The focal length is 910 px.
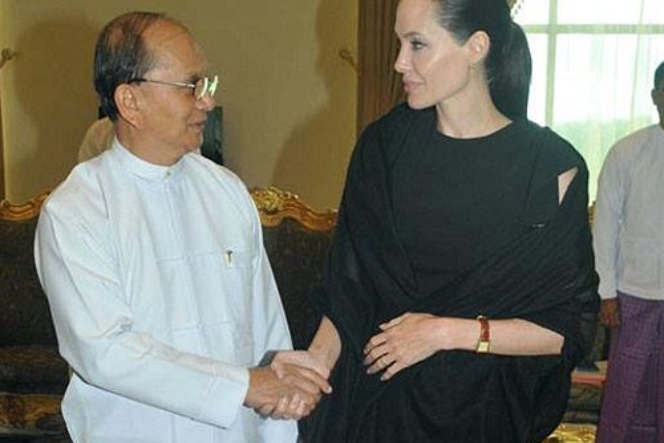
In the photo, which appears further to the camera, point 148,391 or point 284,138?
point 284,138

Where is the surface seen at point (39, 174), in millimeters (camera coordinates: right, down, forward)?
(-2223, -358, 6825)

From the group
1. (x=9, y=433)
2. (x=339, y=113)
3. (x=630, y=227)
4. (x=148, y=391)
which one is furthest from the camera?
(x=339, y=113)

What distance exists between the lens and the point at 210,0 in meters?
6.44

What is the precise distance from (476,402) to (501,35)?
624 millimetres

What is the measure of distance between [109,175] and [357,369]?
0.57 metres

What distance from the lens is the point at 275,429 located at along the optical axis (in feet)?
5.94

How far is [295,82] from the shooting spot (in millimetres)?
6449

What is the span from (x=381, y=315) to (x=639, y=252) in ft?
7.47

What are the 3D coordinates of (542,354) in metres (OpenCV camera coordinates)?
(0.35, 0.22, 1.55)

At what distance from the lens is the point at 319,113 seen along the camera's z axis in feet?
21.2

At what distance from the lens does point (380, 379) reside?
5.19 ft

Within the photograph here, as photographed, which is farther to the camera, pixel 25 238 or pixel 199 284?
pixel 25 238

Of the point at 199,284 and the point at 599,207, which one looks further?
the point at 599,207

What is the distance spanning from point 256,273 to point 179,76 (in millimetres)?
426

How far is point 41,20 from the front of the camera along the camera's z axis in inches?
261

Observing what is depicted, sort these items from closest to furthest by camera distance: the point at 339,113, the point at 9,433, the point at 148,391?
1. the point at 148,391
2. the point at 9,433
3. the point at 339,113

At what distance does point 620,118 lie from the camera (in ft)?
19.9

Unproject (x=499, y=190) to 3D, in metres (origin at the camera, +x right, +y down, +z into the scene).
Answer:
(0.28, -0.05, 1.54)

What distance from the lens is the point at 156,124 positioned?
5.32 feet

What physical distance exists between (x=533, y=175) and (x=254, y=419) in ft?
2.27

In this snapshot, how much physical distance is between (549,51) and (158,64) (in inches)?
196

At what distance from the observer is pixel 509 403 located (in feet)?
5.14
